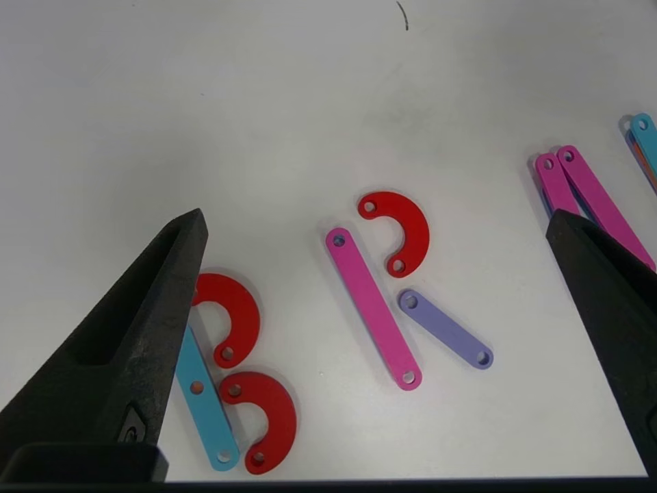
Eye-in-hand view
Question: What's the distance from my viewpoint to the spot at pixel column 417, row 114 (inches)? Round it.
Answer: 14 in.

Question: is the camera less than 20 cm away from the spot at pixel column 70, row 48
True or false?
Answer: False.

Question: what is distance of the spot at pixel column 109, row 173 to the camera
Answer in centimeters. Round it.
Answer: 33 cm.

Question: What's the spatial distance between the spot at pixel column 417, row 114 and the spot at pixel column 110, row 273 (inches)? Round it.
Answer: 10 in.

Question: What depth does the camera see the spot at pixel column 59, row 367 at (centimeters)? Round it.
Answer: 8 cm.

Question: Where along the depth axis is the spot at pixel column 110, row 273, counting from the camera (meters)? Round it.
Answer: 0.33 m.

